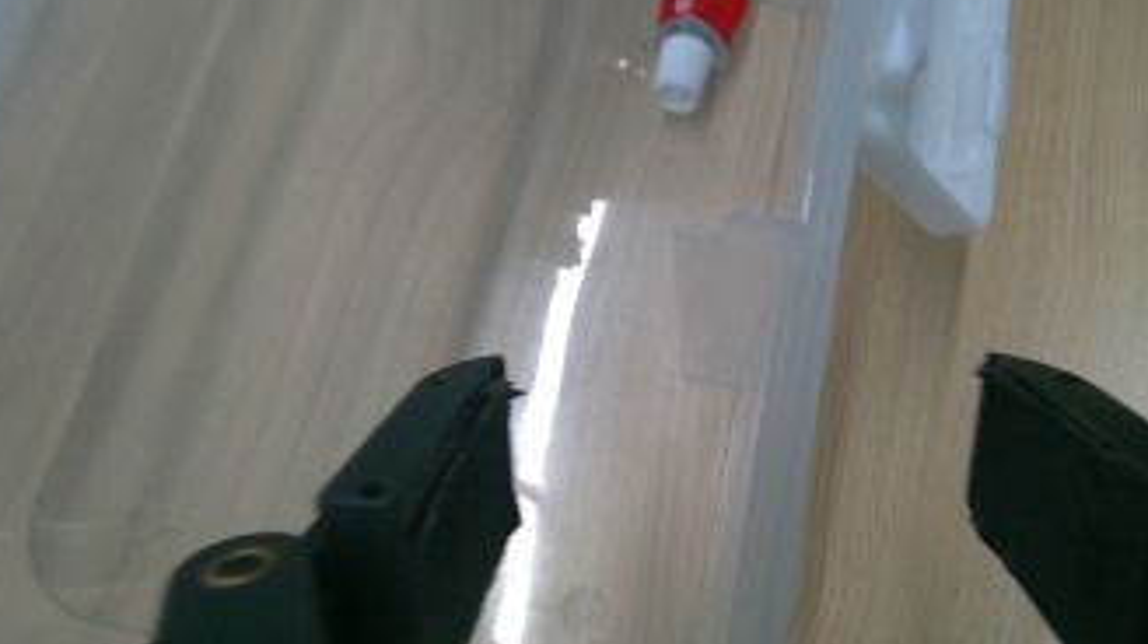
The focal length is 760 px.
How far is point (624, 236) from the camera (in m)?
0.22
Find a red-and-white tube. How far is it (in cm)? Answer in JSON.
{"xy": [694, 29], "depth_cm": 21.3}
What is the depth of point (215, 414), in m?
0.21
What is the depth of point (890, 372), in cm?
20.7
